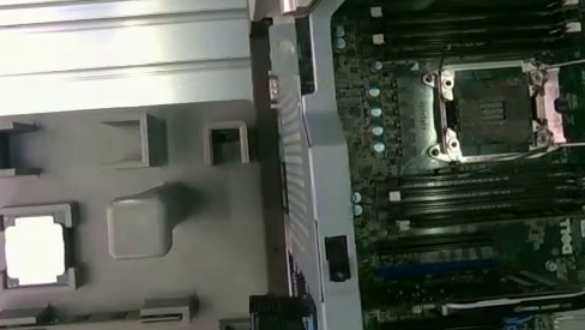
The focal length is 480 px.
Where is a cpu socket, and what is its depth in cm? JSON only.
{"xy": [495, 113], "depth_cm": 36.0}
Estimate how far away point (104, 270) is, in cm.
36.1
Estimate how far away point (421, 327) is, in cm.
35.1
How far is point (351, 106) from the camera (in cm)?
36.2
